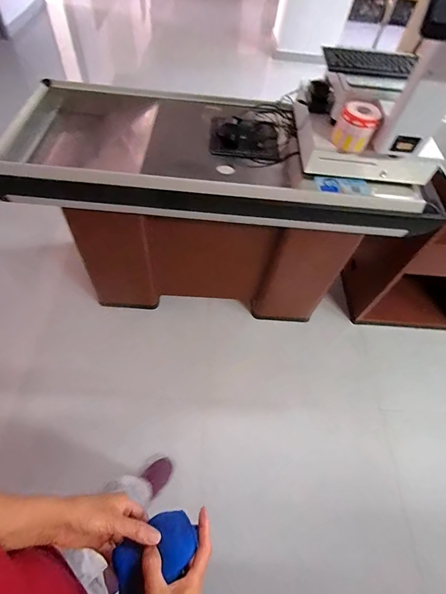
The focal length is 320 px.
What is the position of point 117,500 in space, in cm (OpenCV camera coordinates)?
(-14.7, 28.4, 45.7)

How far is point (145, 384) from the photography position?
1629 mm

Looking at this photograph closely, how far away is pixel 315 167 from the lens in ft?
3.327

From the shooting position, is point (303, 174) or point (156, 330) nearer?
point (303, 174)

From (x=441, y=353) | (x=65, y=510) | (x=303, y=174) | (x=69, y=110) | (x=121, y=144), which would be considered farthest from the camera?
(x=441, y=353)

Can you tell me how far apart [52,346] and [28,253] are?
59.7 centimetres

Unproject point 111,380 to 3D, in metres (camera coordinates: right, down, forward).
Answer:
(-0.562, 0.420, 1.625)

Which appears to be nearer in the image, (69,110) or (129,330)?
(69,110)

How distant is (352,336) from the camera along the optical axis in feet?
5.461

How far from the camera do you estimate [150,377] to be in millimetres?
1635

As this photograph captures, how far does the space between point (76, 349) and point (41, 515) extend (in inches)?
54.90

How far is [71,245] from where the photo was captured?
6.073 ft

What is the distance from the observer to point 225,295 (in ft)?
5.223

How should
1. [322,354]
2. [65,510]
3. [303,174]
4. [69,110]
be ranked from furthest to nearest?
1. [322,354]
2. [69,110]
3. [303,174]
4. [65,510]

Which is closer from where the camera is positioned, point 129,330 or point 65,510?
point 65,510

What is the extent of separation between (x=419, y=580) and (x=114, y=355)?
5.407ft

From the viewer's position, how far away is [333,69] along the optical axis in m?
0.937

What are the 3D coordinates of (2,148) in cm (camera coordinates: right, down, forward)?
(-75.9, -51.5, 107.2)

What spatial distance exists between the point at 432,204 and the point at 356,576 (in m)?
1.528

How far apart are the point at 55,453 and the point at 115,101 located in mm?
1560

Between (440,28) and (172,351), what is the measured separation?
1.478 meters

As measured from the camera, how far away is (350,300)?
1.569 meters

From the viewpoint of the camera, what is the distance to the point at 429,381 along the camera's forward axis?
7.175ft
